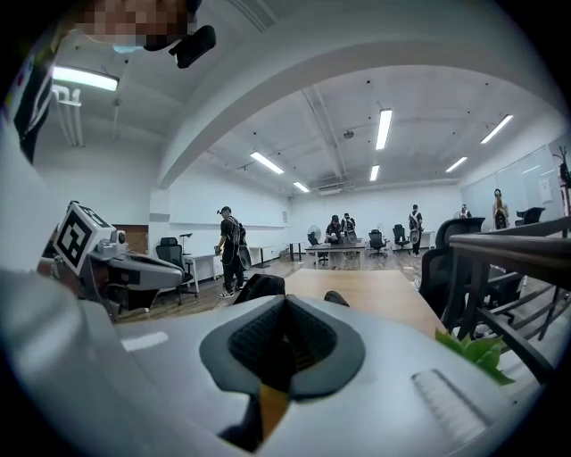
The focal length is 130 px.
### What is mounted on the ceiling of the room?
Long, bright light fixtures

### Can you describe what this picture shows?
A fisheye view from a gripper shows a bright, white-walled office-like room with desks, black chairs and several people standing in the background.

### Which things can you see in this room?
People, office chairs, tables, ceiling lights, green leaves, a black-and-white square marker, a gripper

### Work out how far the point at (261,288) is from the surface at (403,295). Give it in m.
0.68 m

